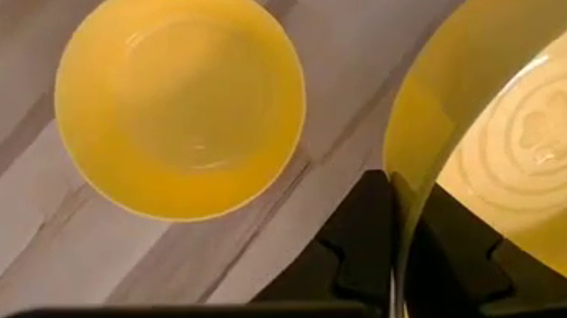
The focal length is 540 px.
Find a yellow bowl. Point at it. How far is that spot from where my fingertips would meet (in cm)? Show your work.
Where the fingertips would meet: at (396, 191), depth ≈ 10.9 cm
Yellow bowl: at (180, 109), depth ≈ 30.2 cm
Forward = object depth − fingertip depth = 30.2 − 10.9 = 19.3 cm
Right of the fingertips ≈ -10.3 cm
Down from the fingertips ≈ -1.3 cm
Total distance = √(forward² + right² + down²) = √(19.3² + (-10.3)² + (-1.3)²) = 21.9 cm
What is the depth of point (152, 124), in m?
0.300
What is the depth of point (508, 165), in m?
0.141
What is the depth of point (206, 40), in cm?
30.2
